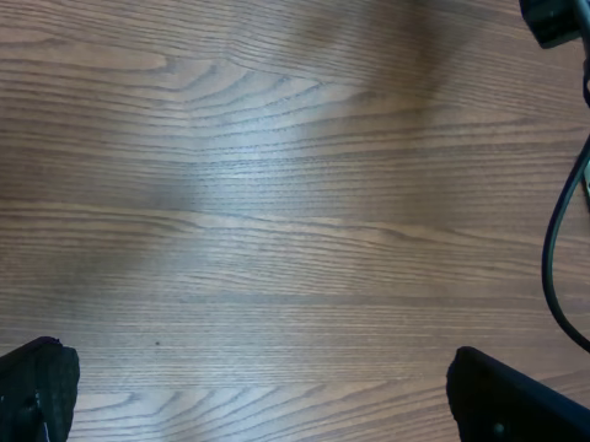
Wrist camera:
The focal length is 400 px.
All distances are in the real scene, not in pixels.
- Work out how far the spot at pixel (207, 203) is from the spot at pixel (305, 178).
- About 8.9 cm.
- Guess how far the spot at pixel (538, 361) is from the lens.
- It's roughly 48.6 cm from the lens.
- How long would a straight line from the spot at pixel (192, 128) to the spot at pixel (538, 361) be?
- Best guess: 46.8 cm.
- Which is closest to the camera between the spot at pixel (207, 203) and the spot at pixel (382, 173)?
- Closer: the spot at pixel (207, 203)
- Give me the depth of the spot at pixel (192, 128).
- About 31.8 cm.
